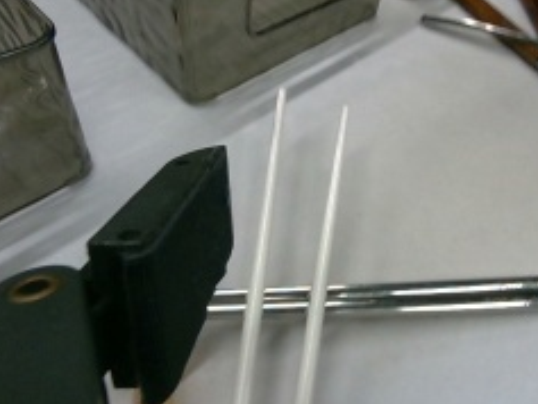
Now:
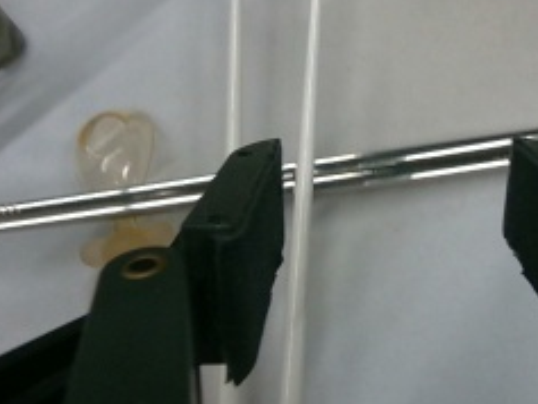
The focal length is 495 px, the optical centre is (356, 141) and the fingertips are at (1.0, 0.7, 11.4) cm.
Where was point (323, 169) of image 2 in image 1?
[334, 294]
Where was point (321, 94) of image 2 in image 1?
[335, 232]
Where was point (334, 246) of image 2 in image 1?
[338, 370]
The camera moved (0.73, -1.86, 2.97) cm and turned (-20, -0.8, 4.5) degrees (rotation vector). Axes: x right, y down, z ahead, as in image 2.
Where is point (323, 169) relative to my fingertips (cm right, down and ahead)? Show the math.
Same point in image 1: (334, 294)
Lens distortion: small
Corrected for the turn = (334, 294) rotated by (20, 0.8, -4.5) degrees = (347, 118)
Shift in y = 118 - 169 = -51 px
Pixels from centre = 118 - 141 = -23 px
Depth = (focal length * move down - pixels from centre * move ahead) / shift = (495 * (-1.86) - (-23) * 2.97) / (-51) = (-920.7 - (-68.31)) / (-51) = -852.39 / (-51) = 16.7 cm
Right of the camera = (x - centre x) * depth / focal length = (323 - 356) * 16.7 / 495 = -1.1 cm
Down from the camera = (y - centre y) * depth / focal length = (169 - 141) * 16.7 / 495 = 0.9 cm
Offset = (right, down, depth) - fingertips = (-1.1, 0.9, 16.7) - (1.0, 0.7, 11.4) = (-2.1, 0.2, 5.3) cm
Between the fingers? no
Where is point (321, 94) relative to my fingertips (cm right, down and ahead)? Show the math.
Same point in image 1: (335, 232)
Lens distortion: small
Corrected for the turn = (335, 232) rotated by (20, 0.8, -4.5) degrees = (342, 59)
Shift in y = 59 - 94 = -35 px
Pixels from centre = 59 - 141 = -82 px
Depth = (focal length * move down - pixels from centre * move ahead) / shift = (495 * (-1.86) - (-82) * 2.97) / (-35) = (-920.7 - (-243.54)) / (-35) = -677.16 / (-35) = 19.3 cm
Right of the camera = (x - centre x) * depth / focal length = (321 - 356) * 19.3 / 495 = -1.4 cm
Down from the camera = (y - centre y) * depth / focal length = (94 - 141) * 19.3 / 495 = -1.8 cm
Offset = (right, down, depth) - fingertips = (-1.4, -1.8, 19.3) - (1.0, 0.7, 11.4) = (-2.4, -2.5, 7.9) cm
Between the fingers? no
